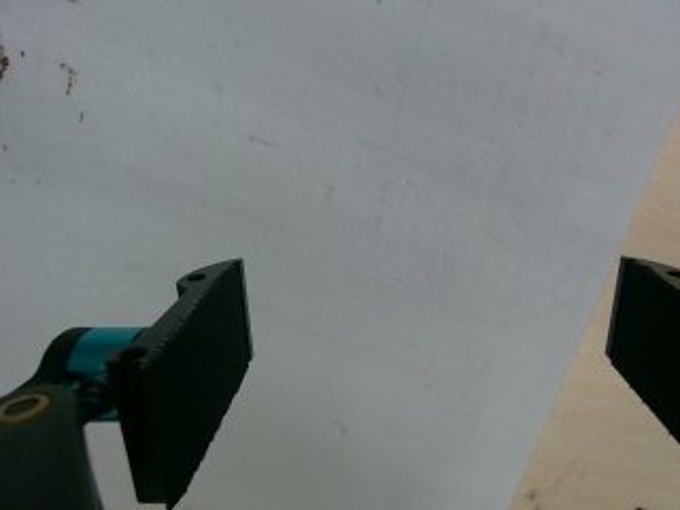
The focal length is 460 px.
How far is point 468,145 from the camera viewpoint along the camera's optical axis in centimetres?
21.3

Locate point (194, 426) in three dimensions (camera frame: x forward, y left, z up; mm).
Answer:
(77, 23, -28)

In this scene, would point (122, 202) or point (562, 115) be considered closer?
point (562, 115)

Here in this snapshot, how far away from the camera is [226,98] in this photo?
0.737 ft

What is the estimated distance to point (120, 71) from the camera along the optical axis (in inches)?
9.00

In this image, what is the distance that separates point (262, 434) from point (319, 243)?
0.11 metres

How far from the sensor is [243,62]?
220 millimetres

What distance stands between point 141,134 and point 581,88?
8.26 inches

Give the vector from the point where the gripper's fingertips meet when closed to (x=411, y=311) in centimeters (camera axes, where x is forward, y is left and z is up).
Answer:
(12.3, -1.8, -2.2)

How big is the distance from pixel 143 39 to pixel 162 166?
5.9 cm

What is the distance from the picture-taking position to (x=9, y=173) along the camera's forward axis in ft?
0.81

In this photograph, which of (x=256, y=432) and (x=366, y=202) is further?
(x=256, y=432)

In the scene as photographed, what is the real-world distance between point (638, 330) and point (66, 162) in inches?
10.10

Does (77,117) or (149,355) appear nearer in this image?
(149,355)

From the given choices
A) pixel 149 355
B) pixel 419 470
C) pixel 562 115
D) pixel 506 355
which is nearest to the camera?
pixel 149 355

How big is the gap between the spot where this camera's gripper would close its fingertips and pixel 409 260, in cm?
11.9

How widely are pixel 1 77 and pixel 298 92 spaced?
14.5cm

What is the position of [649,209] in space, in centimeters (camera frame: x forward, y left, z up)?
(22.4, -15.9, 2.4)

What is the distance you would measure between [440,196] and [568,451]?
0.17m

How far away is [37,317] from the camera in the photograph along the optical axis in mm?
263

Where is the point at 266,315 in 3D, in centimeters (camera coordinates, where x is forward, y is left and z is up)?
(24.6, 3.8, -3.2)

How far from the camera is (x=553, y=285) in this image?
0.22 metres

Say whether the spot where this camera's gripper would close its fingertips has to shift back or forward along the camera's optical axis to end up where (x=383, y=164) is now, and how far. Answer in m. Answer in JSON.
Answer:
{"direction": "forward", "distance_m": 0.110}

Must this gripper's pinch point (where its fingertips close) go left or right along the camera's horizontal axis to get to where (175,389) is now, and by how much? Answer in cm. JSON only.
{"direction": "left", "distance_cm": 4.3}

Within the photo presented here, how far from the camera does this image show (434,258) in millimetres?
227

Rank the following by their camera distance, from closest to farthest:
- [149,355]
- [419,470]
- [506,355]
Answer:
[149,355] → [506,355] → [419,470]

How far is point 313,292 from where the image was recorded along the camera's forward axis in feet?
0.79
